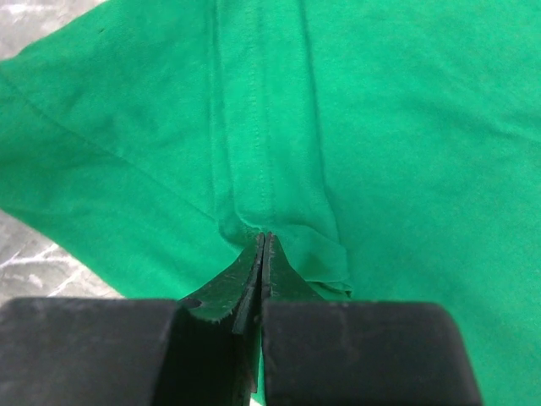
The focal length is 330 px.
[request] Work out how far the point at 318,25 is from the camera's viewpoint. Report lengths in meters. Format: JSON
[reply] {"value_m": 0.162}
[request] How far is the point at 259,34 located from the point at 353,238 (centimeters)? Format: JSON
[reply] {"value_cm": 11.5}
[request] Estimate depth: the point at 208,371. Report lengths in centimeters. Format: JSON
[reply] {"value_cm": 4.9}
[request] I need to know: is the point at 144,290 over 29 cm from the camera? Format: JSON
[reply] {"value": false}
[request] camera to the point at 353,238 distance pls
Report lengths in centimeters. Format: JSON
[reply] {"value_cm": 18.1}
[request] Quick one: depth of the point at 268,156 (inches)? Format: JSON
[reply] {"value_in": 6.5}
